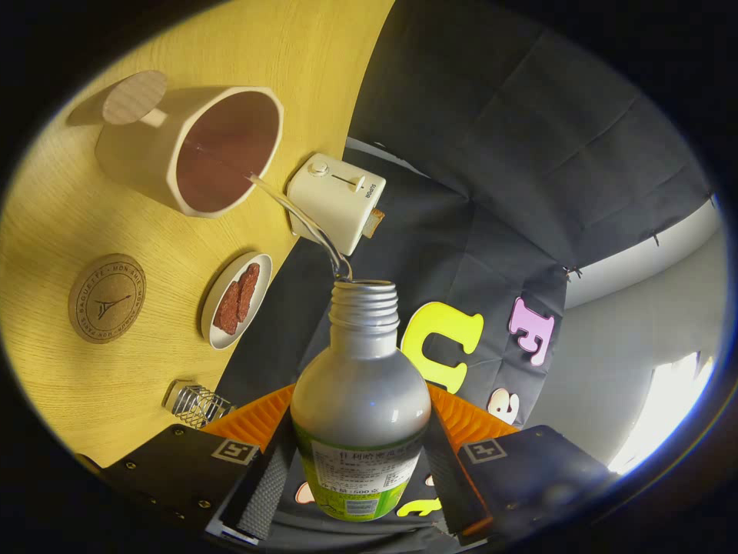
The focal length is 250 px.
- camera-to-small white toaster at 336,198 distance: 42 cm
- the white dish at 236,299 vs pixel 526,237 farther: Pixel 526,237
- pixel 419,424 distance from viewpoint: 9 cm
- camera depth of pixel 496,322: 90 cm
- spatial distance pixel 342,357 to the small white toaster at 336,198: 38 cm
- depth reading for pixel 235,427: 8 cm
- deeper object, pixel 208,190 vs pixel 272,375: Pixel 272,375
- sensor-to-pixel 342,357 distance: 10 cm
